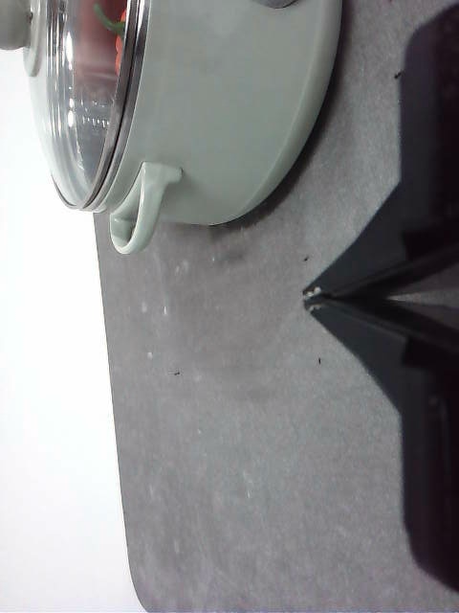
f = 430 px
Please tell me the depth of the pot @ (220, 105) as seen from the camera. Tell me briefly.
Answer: Approximately 9.3 inches.
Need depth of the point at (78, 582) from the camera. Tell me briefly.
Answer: Roughly 26.7 inches.
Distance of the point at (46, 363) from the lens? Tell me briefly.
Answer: About 28.6 inches.
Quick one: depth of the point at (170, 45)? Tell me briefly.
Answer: Somewhere near 8.2 inches.
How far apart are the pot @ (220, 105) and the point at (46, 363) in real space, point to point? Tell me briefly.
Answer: Approximately 24.2 inches.
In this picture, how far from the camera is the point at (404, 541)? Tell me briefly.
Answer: Close to 9.9 inches.
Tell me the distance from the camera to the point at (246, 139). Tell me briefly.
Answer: About 10.1 inches from the camera.
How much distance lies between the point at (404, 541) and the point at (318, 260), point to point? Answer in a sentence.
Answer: They're about 7.1 inches apart.
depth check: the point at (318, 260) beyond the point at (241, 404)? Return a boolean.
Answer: False
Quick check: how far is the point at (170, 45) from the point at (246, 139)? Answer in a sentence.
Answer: The distance is about 2.6 inches.
